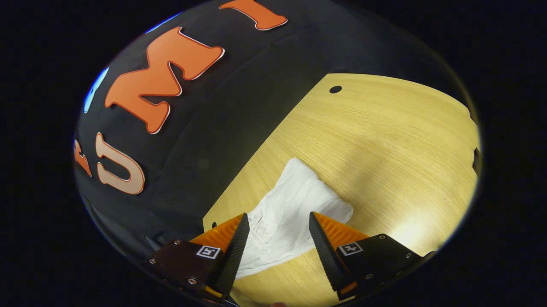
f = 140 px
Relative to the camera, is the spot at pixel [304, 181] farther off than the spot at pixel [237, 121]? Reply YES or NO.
NO
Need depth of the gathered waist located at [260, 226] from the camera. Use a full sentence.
The distance from the camera to the gathered waist located at [260, 226] is 32.3 centimeters.
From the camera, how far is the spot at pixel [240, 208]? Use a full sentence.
In this image, the depth of the spot at pixel [240, 208] is roughly 44.7 centimeters.
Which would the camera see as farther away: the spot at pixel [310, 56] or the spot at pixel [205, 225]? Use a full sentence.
Of the spot at pixel [310, 56] and the spot at pixel [205, 225], the more distant from the viewpoint is the spot at pixel [205, 225].
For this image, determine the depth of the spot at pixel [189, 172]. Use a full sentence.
From the lens, the spot at pixel [189, 172] is about 44.7 centimeters away.
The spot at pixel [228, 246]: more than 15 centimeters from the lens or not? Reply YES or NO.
NO
